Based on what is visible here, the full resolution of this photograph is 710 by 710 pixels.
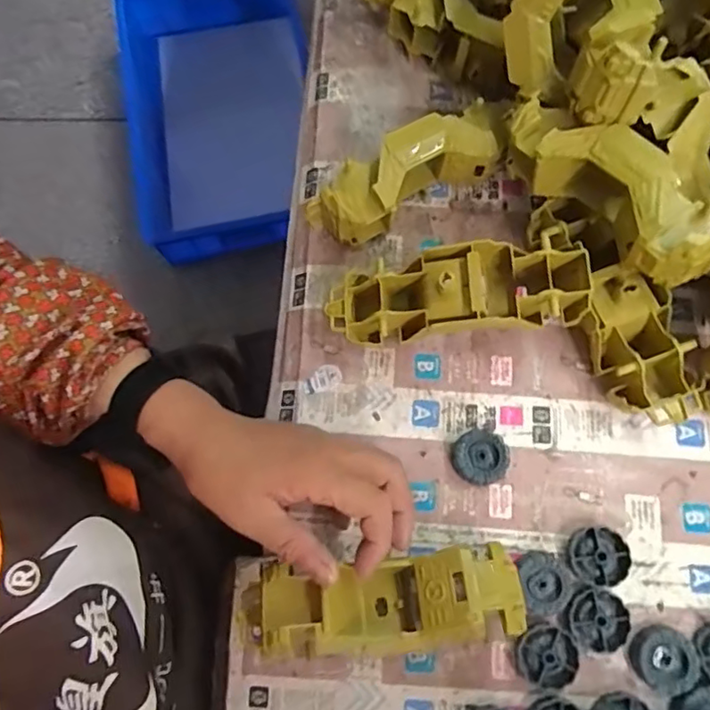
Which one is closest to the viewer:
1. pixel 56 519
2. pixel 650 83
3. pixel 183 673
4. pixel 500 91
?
pixel 56 519

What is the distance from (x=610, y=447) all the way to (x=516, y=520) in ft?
0.29

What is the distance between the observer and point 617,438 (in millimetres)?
420

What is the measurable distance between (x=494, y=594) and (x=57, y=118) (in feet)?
5.16

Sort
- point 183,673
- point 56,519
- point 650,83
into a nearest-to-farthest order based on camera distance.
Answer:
point 56,519
point 650,83
point 183,673

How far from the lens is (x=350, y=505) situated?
1.146 ft

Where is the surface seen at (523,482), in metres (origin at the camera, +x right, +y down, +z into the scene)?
(0.120, 0.091, 0.413)

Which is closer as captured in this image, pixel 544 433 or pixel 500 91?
pixel 544 433

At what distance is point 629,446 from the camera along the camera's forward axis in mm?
418

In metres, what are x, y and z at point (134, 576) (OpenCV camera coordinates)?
(-0.135, 0.135, 0.354)

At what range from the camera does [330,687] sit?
15.20 inches

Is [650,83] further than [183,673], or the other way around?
[183,673]

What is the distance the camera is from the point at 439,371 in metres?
0.44

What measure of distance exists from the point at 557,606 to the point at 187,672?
0.26 metres

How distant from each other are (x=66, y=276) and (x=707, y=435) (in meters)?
0.47

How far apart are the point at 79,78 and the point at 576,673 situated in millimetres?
1659

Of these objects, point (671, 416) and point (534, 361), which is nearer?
point (671, 416)

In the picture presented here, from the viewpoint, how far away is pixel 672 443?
0.42 metres

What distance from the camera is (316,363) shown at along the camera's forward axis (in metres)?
0.45

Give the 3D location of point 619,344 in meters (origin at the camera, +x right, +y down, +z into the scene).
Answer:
(0.188, -0.007, 0.411)

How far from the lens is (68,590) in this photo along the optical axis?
0.960 ft

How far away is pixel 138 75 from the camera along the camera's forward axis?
1490 millimetres

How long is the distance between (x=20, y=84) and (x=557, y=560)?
1725 millimetres
